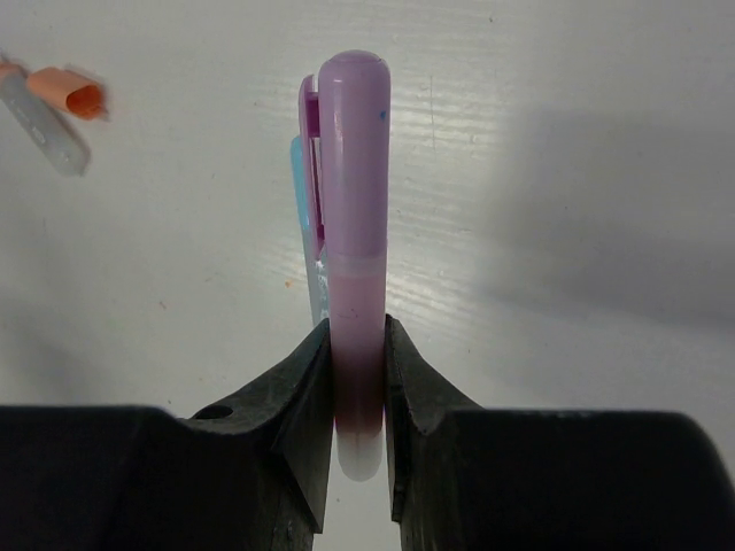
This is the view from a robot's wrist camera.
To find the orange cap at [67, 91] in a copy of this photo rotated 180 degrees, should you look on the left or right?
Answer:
right
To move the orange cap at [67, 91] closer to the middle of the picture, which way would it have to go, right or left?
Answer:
right
